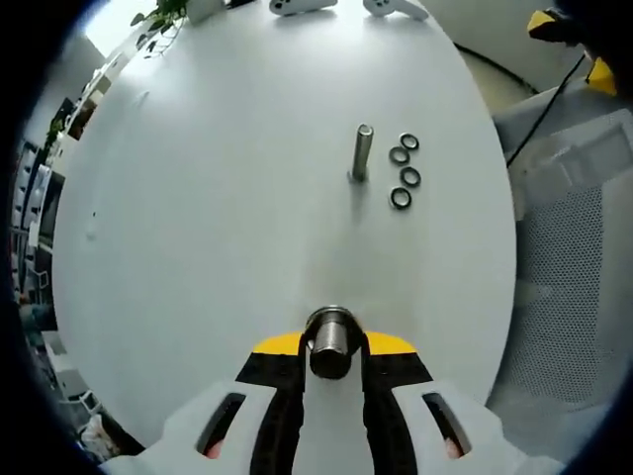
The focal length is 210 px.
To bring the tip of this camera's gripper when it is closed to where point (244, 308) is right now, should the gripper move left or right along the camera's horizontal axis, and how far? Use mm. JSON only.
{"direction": "left", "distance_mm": 68}

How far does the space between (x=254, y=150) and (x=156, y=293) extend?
0.591 feet

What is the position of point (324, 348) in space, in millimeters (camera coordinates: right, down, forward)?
(-3, 46, 83)

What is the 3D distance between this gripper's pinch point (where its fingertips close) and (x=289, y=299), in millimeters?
44

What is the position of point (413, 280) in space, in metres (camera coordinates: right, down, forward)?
(0.066, 0.031, 0.155)

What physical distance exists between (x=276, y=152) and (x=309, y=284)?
118 mm

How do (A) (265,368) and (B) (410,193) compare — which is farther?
(B) (410,193)

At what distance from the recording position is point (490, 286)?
151mm

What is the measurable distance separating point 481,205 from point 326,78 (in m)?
0.211

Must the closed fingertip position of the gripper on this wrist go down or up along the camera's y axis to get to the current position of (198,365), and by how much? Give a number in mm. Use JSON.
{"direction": "down", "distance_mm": 72}

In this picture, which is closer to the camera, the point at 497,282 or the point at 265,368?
the point at 265,368

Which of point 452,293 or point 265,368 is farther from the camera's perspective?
point 452,293

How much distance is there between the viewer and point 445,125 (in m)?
0.172

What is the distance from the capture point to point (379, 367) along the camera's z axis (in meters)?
0.073

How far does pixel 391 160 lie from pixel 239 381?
0.185 metres

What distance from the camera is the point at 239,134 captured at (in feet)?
0.582

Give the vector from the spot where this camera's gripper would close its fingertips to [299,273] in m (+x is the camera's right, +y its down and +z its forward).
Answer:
(-0.022, -0.026, 0.034)

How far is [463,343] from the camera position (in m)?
0.146

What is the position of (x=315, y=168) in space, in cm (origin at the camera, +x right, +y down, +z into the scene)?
(-1.3, -6.1, 16.9)

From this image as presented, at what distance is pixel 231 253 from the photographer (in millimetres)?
162

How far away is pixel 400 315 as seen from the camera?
15.2 cm

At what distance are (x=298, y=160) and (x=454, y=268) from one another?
163mm

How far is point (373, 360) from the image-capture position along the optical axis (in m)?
0.078

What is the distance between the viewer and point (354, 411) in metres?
0.142

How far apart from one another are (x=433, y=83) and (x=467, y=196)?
0.155 m
